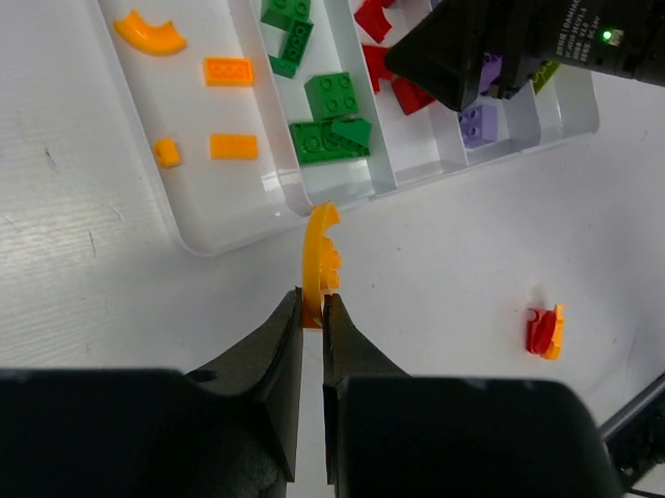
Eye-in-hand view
* **pixel (x=428, y=143) depth from viewpoint:** 374 millimeters
* **pixel (x=152, y=72) range from camera:** 269 millimeters
* **depth to pixel (x=35, y=135):** 242 millimeters
* **pixel (x=458, y=316) distance to camera:** 397 millimeters
* **pixel (x=642, y=76) camera range:** 207 millimeters
* **more remote of pixel (x=318, y=383) and pixel (x=603, y=336):** Pixel (x=603, y=336)
